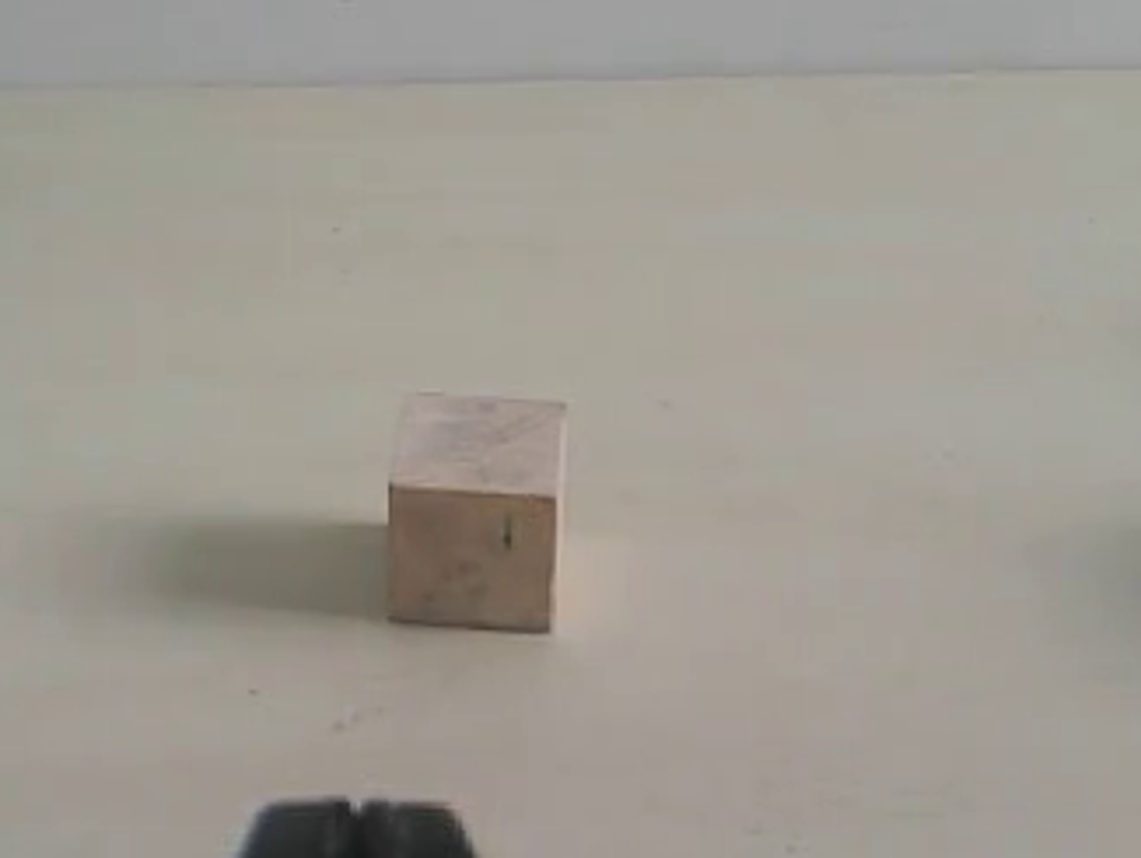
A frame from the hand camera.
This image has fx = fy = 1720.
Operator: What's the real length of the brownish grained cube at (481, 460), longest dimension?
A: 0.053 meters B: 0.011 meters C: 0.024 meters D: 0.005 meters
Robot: A
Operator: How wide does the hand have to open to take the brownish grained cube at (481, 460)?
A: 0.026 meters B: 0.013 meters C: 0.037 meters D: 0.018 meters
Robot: C
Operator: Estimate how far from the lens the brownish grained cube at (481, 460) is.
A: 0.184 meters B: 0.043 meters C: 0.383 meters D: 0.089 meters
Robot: C
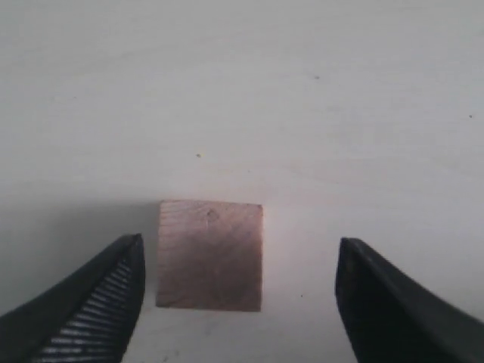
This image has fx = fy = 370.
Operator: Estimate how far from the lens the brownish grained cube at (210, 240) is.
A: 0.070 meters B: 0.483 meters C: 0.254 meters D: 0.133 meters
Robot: D
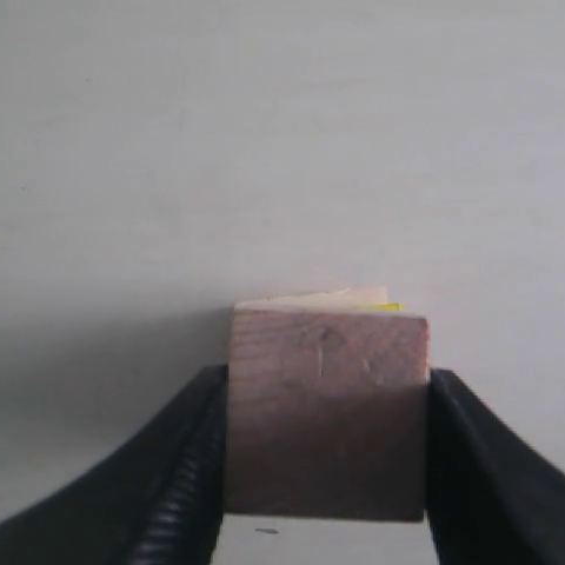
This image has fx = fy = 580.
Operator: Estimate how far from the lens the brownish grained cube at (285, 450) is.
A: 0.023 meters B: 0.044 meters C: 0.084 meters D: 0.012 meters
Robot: C
